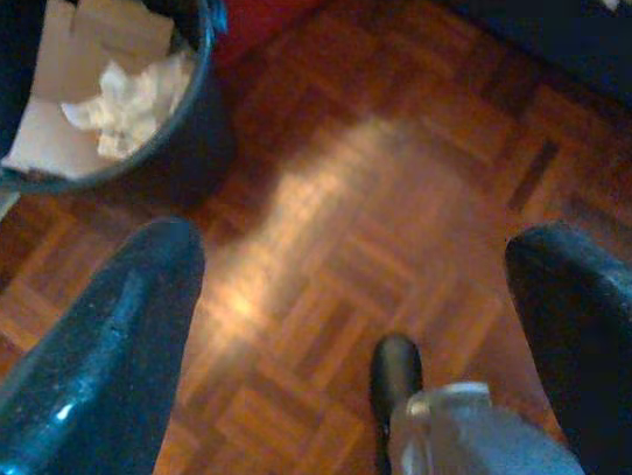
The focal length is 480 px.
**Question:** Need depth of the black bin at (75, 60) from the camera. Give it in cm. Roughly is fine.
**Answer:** about 55 cm

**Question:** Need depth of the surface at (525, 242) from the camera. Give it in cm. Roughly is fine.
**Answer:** about 9 cm

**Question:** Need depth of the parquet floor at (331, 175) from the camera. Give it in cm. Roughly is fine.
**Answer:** about 69 cm

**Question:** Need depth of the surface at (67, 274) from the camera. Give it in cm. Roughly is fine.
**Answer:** about 71 cm

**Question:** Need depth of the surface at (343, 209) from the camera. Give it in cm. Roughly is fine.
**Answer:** about 68 cm

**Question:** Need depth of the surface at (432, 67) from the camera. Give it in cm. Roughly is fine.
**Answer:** about 71 cm

